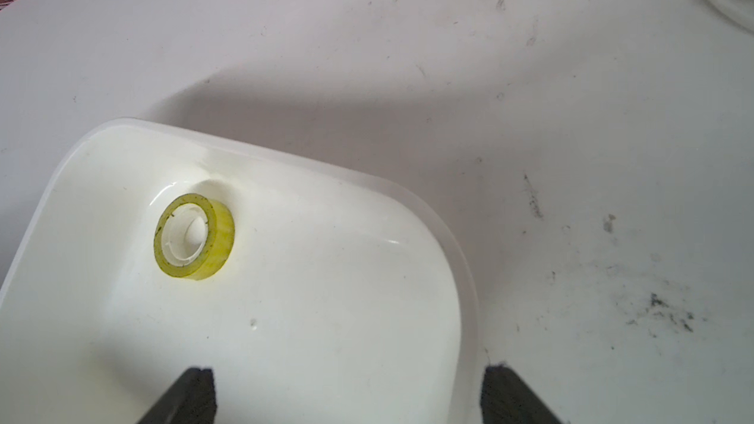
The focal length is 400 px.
nearer item, the tape roll seen at (193, 240) vs the shallow white plastic bin: The shallow white plastic bin.
the tape roll seen at (193, 240) real width: 51 mm.
